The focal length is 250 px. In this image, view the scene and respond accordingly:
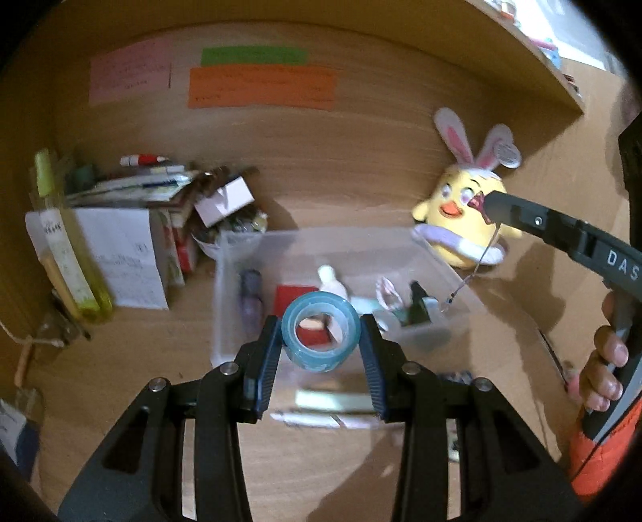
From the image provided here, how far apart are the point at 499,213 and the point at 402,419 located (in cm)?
12.8

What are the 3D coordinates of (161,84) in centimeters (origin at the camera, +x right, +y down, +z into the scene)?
(-21.9, -24.1, 22.0)

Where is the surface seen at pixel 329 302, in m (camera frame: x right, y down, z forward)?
(0.004, 0.021, 0.120)

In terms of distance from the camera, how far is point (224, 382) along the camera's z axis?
69 millimetres

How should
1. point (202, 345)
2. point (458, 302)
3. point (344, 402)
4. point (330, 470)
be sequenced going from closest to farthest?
point (330, 470)
point (344, 402)
point (202, 345)
point (458, 302)

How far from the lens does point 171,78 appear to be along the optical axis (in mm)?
221

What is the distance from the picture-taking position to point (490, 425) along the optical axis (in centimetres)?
4.6

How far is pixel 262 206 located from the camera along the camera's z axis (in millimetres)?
381

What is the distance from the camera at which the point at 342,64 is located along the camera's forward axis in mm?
271

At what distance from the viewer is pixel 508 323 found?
0.297 m

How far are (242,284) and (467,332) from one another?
29.7 cm

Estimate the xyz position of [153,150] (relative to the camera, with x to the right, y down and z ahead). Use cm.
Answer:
(-24.4, -16.0, 27.2)

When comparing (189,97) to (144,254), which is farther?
(189,97)

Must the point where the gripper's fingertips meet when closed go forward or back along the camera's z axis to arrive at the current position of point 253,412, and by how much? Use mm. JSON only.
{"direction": "back", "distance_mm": 66}

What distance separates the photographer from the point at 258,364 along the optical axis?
0.081 m

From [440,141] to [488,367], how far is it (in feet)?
1.246

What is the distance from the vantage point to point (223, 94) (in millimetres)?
261

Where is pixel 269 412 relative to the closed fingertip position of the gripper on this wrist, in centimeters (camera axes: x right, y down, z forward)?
(-4.6, 10.0, 5.6)

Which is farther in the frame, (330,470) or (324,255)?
(324,255)

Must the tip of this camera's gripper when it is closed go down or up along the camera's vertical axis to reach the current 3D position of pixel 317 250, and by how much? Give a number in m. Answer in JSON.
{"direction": "up", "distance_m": 0.047}

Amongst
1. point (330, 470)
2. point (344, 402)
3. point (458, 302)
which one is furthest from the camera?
point (458, 302)

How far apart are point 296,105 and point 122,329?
0.372m

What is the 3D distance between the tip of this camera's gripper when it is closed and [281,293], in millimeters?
174

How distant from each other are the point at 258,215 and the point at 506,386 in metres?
0.403

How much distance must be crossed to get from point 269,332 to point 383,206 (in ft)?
1.270

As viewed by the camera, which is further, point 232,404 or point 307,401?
point 307,401

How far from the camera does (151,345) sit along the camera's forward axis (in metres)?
0.213
